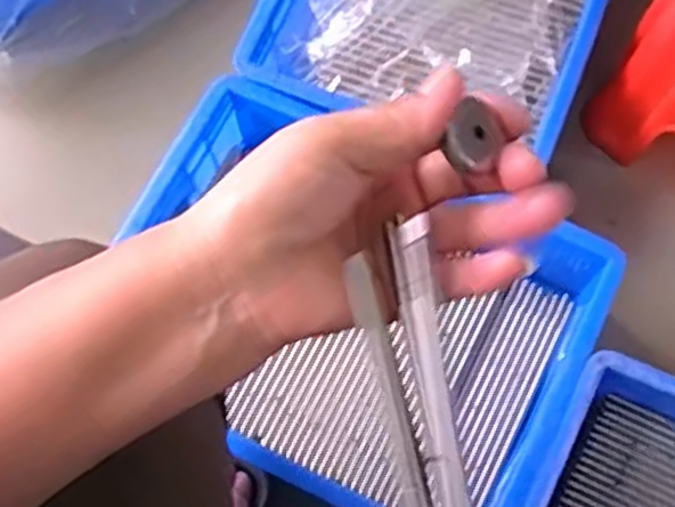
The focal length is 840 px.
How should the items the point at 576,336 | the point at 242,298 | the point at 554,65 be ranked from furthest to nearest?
the point at 554,65
the point at 576,336
the point at 242,298

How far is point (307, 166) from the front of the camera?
11.75 inches

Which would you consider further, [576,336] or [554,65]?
[554,65]

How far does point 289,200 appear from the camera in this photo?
298 mm

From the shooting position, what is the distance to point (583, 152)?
0.885 metres

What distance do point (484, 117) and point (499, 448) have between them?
45.3cm

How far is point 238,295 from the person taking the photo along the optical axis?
0.305 m

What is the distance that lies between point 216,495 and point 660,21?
0.579 meters

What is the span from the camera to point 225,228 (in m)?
0.302

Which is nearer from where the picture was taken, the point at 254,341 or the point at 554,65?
the point at 254,341

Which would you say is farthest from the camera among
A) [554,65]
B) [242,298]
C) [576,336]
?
[554,65]

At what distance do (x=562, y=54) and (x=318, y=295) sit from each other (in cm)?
56.5

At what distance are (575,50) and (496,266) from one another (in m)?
0.551

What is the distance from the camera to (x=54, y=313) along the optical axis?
0.311 m

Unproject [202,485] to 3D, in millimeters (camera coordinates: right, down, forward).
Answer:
(-72, 124, 438)

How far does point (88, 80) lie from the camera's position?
91.8 cm

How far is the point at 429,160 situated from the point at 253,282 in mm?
92

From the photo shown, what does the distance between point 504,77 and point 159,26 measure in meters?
0.384

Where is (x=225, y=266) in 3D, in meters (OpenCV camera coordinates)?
(-0.040, 0.006, 0.302)

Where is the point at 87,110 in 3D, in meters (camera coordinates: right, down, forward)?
(-0.267, -0.149, 0.932)

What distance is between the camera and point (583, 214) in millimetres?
864

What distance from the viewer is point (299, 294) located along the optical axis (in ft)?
1.008
